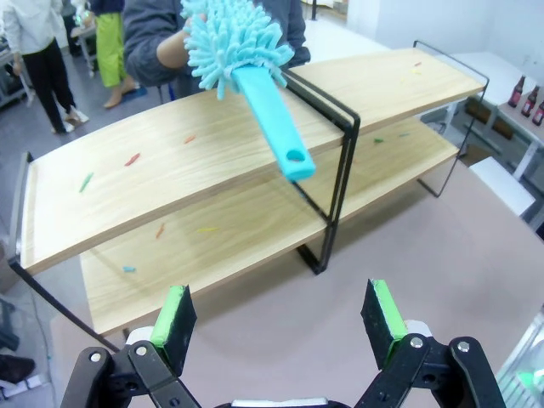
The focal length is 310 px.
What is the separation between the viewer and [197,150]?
345mm

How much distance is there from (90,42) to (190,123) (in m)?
4.893

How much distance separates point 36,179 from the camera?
32.0 centimetres

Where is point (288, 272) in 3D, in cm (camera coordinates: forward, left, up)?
(62.4, -3.3, -13.1)

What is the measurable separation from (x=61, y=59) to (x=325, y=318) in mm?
3069

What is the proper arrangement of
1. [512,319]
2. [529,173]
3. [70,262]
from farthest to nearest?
[529,173] → [70,262] → [512,319]

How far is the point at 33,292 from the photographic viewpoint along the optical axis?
1441 millimetres

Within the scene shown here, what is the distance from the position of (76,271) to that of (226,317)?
1521 mm

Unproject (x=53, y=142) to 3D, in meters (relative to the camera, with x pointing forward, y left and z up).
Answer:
(2.526, 2.225, 0.673)

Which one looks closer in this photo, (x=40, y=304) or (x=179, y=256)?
(x=179, y=256)

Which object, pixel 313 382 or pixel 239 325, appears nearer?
pixel 313 382

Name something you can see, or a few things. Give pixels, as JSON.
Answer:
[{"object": "duster handle", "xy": [274, 119]}]

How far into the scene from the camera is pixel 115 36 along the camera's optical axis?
2358 mm

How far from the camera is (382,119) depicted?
381 millimetres

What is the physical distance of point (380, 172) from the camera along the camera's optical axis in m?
0.579

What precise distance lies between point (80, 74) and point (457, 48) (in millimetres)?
4662

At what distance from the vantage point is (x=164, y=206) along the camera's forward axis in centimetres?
29.1

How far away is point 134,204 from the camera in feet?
0.954
